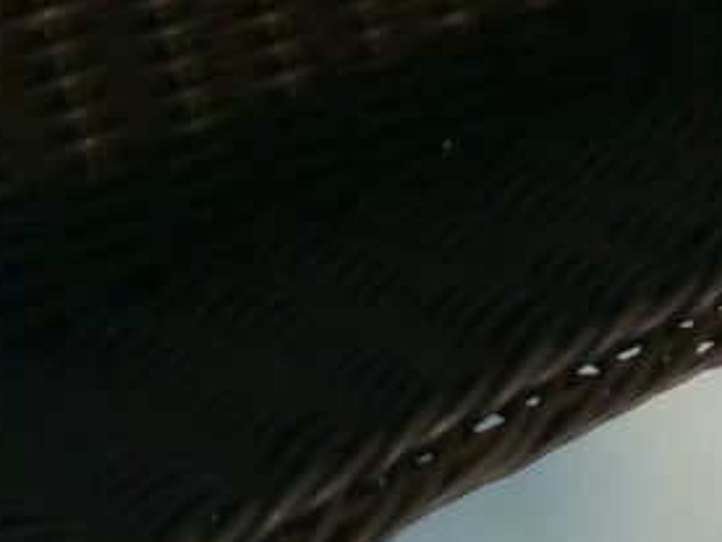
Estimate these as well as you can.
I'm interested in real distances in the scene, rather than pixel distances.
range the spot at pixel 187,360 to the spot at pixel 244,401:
1.9cm.
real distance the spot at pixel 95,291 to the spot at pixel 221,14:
4.7cm.
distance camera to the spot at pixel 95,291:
20.6cm.
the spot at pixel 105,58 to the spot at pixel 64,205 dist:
2.3cm.
